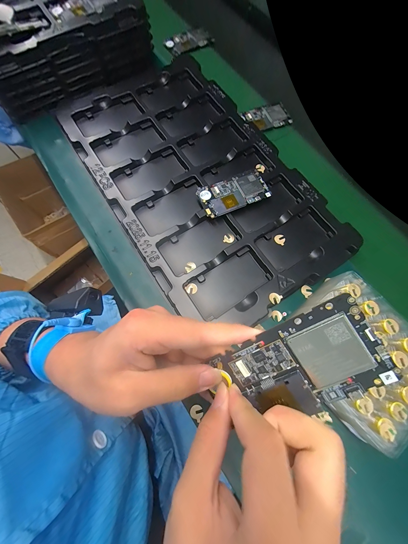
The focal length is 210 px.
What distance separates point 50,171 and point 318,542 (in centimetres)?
58.3

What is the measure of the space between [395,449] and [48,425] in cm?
36.6

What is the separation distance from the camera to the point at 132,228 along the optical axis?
35.7cm

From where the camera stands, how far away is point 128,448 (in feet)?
0.900

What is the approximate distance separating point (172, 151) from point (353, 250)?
38.2 centimetres

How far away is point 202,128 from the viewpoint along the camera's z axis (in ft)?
1.453

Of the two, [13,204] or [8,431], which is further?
[13,204]

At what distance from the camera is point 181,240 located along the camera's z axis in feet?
1.229

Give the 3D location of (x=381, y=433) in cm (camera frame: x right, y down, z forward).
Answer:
(20.5, 18.6, 24.6)

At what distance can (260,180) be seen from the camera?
0.397m

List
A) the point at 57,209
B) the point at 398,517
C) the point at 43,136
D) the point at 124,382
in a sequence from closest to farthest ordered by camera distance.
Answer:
the point at 124,382, the point at 398,517, the point at 43,136, the point at 57,209

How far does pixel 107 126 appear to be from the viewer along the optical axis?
432 mm

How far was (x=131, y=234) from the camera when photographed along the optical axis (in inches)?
13.99

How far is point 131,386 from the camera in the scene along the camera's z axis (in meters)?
0.153

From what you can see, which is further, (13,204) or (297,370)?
(13,204)

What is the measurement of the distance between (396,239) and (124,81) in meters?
0.722

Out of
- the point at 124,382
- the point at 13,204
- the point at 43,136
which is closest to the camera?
the point at 124,382

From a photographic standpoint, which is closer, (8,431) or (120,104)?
(8,431)

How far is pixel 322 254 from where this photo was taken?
35.6cm

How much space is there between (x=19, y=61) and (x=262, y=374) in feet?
2.084

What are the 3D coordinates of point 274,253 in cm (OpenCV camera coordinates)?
(12.2, -3.2, 37.0)

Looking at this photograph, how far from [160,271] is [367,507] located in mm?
424

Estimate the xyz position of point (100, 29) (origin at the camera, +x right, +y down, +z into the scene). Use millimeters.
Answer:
(-199, -466, 410)
